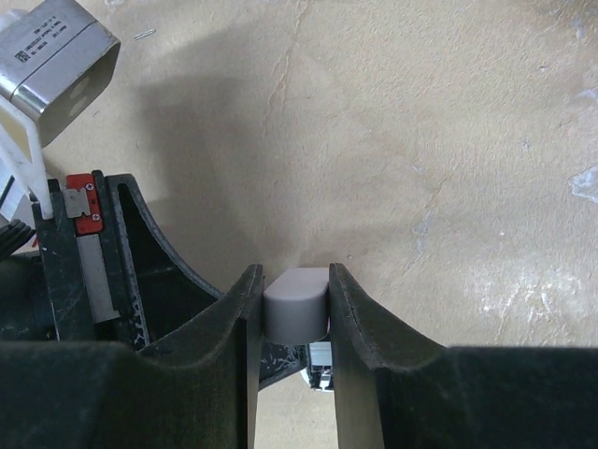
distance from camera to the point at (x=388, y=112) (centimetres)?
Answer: 18.5
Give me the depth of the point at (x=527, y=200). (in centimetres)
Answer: 17.9
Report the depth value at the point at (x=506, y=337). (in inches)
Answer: 7.5
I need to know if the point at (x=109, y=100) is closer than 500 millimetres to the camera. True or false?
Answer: True.
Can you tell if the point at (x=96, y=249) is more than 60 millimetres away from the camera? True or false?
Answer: True.
